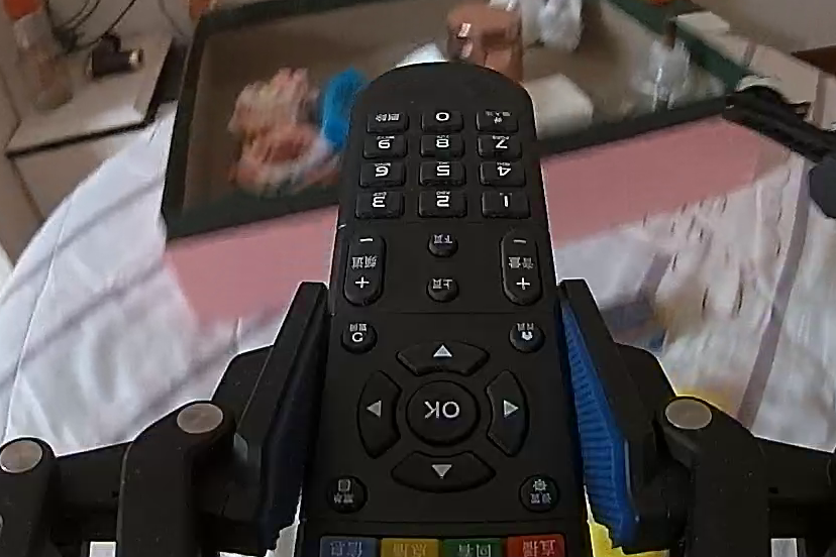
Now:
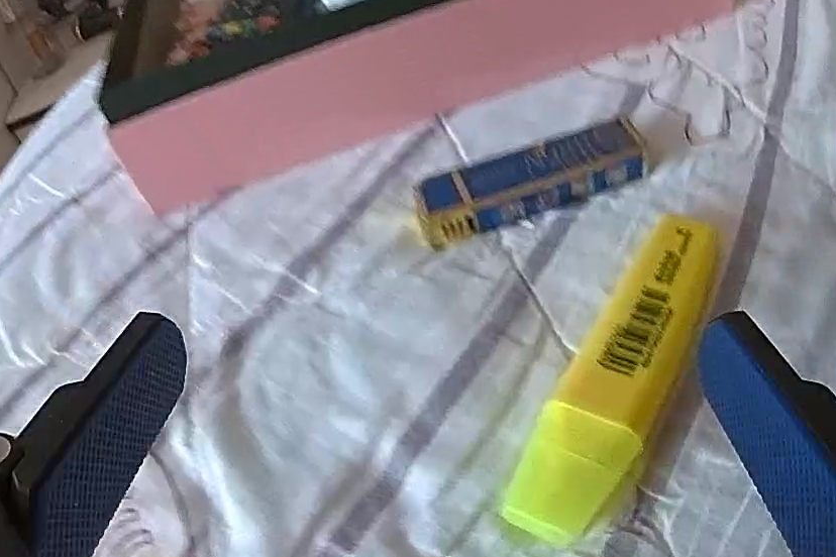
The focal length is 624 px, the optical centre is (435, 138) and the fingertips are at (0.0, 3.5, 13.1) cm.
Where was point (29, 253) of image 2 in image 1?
[68, 340]
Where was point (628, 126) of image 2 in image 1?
[653, 301]
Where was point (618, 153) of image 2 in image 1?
[643, 326]
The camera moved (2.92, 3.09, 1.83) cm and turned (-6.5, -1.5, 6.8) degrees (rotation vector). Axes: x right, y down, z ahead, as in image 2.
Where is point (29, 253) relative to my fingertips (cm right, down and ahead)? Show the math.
Same point in image 1: (68, 340)
Lens distortion: too large to triangulate
Depth by eye: about 22.3 cm
Right of the camera: about -17.4 cm
Down from the camera: about 4.9 cm
From the fingertips = (right, down, depth) - fingertips = (-17.4, 4.9, 22.3) - (0.0, 3.5, 13.1) = (-17.4, 1.4, 9.2) cm
Is that point where the fingertips would close? no
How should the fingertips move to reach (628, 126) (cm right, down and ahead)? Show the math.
Same point in image 1: (653, 301)
Lens distortion: too large to triangulate
Depth by eye: about 20.8 cm
Right of the camera: about 6.6 cm
Down from the camera: about -0.4 cm
From the fingertips = (right, down, depth) - fingertips = (6.6, -0.4, 20.8) - (0.0, 3.5, 13.1) = (6.6, -3.9, 7.7) cm
Is that point where the fingertips would close? no
